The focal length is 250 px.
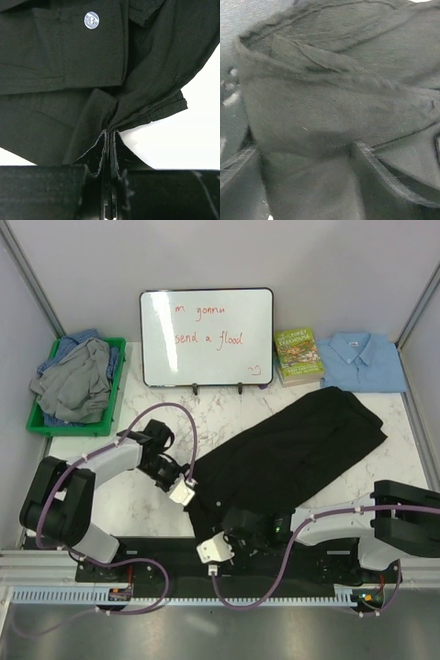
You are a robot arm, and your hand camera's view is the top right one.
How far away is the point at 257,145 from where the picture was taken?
0.414 feet

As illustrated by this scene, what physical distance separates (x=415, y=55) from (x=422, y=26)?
0.69 inches

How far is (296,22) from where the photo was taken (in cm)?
12.0

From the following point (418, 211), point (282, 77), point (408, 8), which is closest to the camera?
point (418, 211)

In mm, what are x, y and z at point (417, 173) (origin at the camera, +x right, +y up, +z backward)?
(56, -41, -167)

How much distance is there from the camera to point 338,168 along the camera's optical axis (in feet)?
0.469

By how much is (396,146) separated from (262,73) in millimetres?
90

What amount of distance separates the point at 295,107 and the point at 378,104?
4.6cm

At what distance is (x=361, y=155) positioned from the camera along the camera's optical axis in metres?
0.126

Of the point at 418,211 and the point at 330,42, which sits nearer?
the point at 418,211

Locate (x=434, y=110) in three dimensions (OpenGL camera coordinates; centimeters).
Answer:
(6.0, 0.0, -15.0)

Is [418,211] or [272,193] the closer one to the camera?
[418,211]

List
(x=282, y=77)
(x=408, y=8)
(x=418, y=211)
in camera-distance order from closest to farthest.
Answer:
(x=418, y=211), (x=282, y=77), (x=408, y=8)

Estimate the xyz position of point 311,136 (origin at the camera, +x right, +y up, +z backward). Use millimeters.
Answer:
(-9, -14, -129)

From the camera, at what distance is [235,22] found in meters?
0.106

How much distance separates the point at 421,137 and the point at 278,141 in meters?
0.087

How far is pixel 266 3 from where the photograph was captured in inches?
4.34

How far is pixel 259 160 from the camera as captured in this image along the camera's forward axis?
129mm

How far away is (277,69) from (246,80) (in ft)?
0.050

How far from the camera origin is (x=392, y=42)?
0.461 ft

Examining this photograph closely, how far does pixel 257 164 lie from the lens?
0.409 ft

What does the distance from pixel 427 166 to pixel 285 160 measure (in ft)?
0.309

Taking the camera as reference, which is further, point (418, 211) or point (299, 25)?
point (299, 25)
